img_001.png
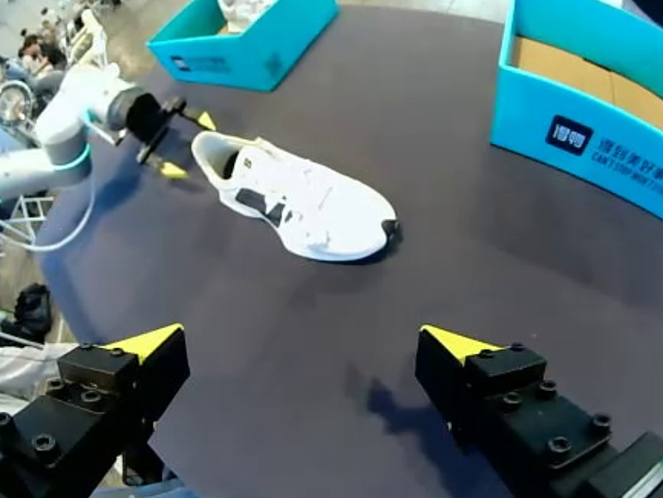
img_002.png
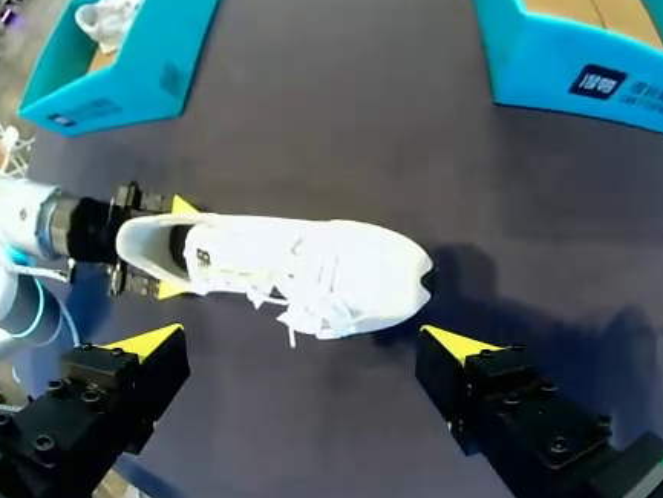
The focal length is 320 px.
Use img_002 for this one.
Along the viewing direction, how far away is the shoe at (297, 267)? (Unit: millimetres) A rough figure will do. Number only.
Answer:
257
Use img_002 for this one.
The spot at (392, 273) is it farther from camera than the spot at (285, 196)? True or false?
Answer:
false
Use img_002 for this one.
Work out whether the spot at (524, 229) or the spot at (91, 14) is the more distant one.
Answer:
spot at (91, 14)
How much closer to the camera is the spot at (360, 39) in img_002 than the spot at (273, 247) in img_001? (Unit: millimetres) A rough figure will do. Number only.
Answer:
107
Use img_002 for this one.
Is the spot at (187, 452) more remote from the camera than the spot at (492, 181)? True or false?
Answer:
true
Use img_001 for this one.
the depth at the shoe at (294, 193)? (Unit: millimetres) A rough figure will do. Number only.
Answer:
370
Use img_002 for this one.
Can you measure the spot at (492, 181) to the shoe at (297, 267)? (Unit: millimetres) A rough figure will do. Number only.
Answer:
210
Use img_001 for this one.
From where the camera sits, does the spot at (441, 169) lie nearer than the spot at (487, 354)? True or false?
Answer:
false
